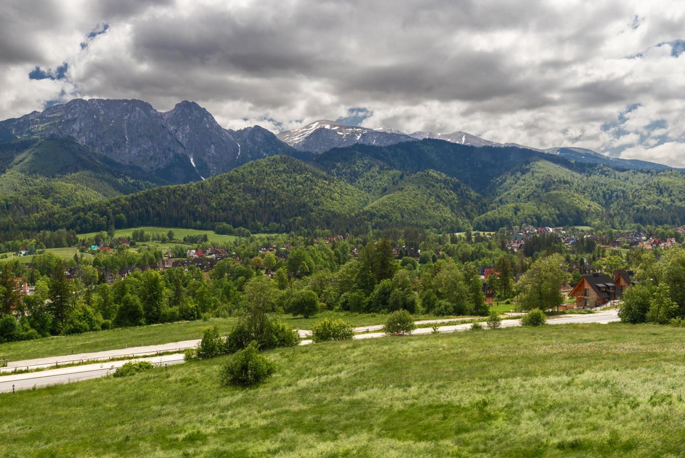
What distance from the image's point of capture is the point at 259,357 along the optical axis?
35.6 m

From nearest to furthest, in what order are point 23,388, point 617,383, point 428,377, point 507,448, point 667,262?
point 507,448
point 617,383
point 428,377
point 23,388
point 667,262

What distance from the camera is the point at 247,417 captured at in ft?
83.6

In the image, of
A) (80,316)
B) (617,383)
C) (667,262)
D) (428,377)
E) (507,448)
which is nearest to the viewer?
(507,448)

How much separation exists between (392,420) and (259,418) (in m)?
8.43

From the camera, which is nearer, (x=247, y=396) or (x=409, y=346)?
(x=247, y=396)

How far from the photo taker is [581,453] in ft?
48.2

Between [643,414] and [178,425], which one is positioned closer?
[643,414]

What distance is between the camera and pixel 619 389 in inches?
810

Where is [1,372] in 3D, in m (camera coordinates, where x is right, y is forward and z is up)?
(-37.21, 45.25, -15.59)

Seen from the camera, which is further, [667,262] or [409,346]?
[667,262]

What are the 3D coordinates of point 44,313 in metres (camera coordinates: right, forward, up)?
(-51.56, 71.69, -14.58)

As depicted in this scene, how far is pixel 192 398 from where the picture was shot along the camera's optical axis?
103 ft

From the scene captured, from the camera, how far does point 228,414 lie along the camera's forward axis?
26.5m

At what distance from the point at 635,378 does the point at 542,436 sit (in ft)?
30.7

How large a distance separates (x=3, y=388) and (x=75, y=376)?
579 centimetres

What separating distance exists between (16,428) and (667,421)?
3688 centimetres

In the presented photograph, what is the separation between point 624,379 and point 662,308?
38.2 meters

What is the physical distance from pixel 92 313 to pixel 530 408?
81588mm

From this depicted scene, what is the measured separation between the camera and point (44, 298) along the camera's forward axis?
72.2 m

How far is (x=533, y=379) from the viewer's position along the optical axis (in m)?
24.8

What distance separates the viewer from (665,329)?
4450 cm

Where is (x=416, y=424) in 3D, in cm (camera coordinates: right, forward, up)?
(374, 2094, -984)
